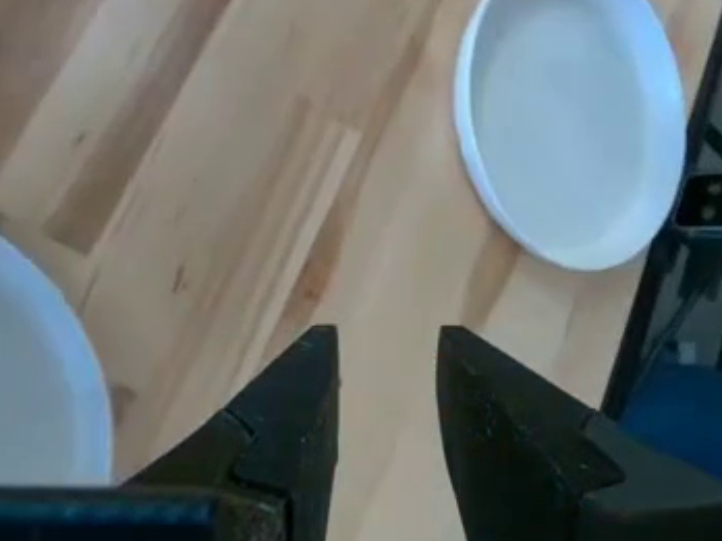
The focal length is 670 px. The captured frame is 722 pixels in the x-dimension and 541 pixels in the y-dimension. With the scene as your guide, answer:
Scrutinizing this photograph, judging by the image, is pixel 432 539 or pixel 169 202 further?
pixel 432 539

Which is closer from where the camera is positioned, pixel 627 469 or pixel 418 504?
pixel 627 469

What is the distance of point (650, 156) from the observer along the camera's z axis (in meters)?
0.441

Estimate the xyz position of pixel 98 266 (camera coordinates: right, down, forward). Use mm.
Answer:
(-106, -2, 267)

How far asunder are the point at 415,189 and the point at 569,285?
0.127 m

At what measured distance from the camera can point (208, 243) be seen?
0.292 meters

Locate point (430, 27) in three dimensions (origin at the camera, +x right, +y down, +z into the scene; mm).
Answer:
(37, -130, 356)

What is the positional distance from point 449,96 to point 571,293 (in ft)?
0.475

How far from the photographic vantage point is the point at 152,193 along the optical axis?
27.8 centimetres

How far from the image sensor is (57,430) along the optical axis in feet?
0.845

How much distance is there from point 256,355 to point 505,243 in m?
0.162

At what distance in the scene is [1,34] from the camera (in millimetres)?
245

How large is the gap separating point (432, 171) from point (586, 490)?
0.999 feet

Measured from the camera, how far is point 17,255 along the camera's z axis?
0.234 m

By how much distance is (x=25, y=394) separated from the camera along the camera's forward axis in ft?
0.826

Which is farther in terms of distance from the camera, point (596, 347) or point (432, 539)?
point (596, 347)

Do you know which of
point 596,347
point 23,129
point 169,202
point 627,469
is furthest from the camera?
point 596,347

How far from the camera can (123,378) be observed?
0.898ft

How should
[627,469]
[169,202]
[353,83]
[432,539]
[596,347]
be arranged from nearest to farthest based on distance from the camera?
[627,469] → [169,202] → [353,83] → [432,539] → [596,347]

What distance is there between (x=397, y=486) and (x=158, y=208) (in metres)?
0.185

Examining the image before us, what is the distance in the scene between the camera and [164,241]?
28.1 centimetres

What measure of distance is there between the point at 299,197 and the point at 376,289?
6.2 cm

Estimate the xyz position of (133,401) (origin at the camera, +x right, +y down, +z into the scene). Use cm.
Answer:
(-9.4, 5.4, 27.6)
